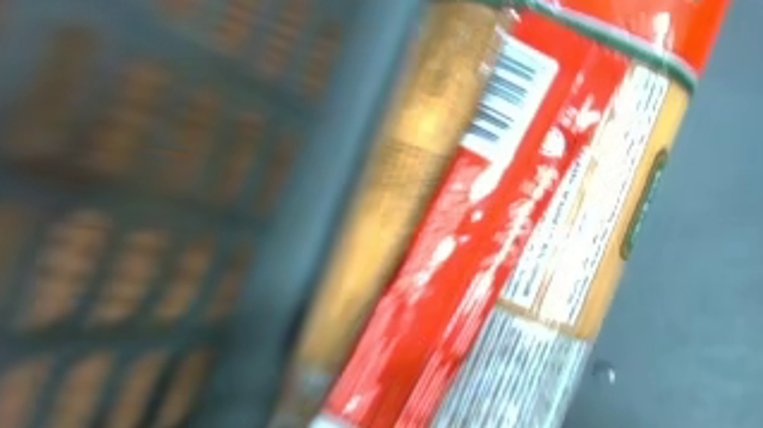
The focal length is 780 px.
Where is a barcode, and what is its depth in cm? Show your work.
Pixel: (525, 70)
Edge pixels: (482, 154), (534, 49)
Size in the image = √((534 − 482)² + (154 − 49)²) = 117 px
Physical size ≈ 3.3 cm
Distance from the camera = focal length × physical size ÷ size in the image = 780 × 3.3 ÷ 117 = 22.0 cm
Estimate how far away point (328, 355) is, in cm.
22.2
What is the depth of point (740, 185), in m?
0.248
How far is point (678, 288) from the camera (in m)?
0.249
